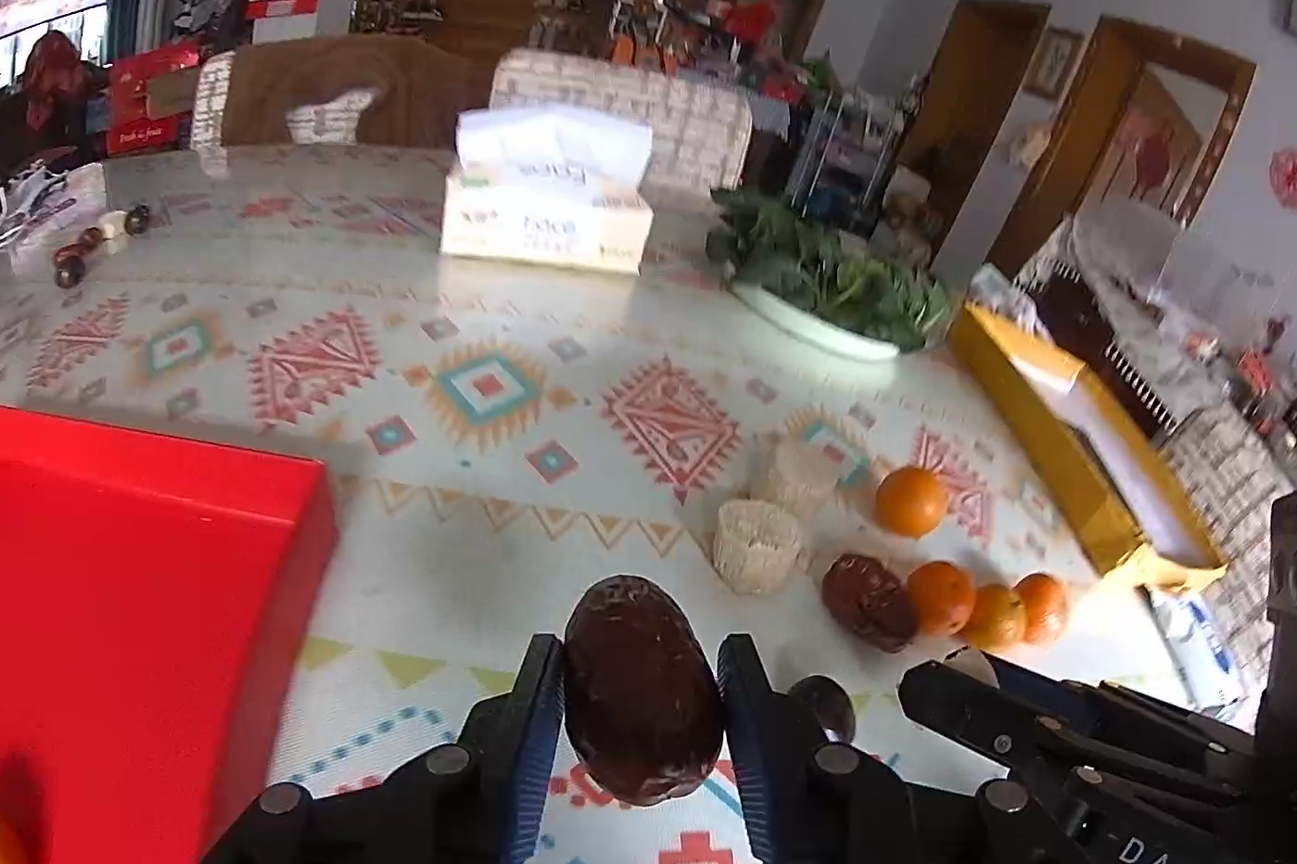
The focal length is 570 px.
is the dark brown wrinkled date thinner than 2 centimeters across no
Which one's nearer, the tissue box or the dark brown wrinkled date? the dark brown wrinkled date
